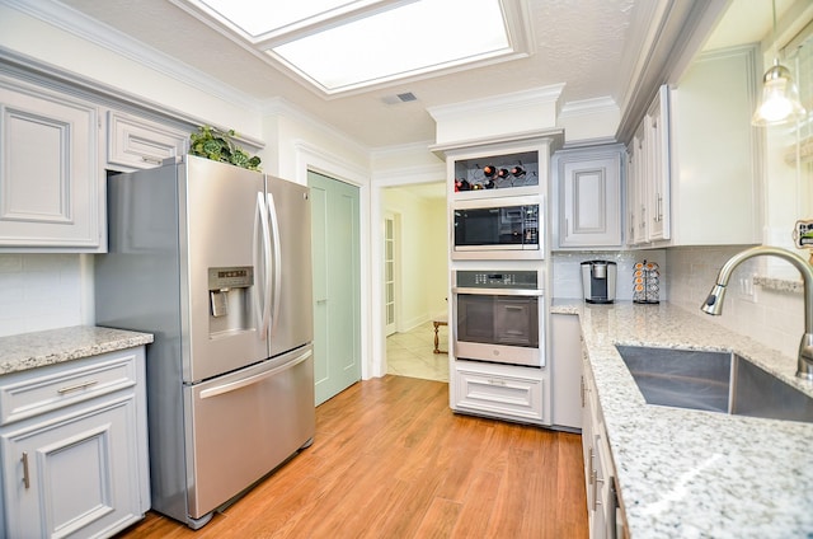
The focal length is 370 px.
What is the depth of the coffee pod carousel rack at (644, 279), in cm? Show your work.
Endpoints: (646, 259), (646, 303)
Real size ~ 34.3 cm
Apparent size = 303 - 259 = 44 px
Distance = focal length * real size / apparent size = 370 * 34.3 / 44 = 288.4 cm
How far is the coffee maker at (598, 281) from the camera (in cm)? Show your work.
Endpoints: (598, 259), (598, 303)
Real size ~ 34.6 cm
Apparent size = 303 - 259 = 44 px
Distance = focal length * real size / apparent size = 370 * 34.6 / 44 = 291.0 cm
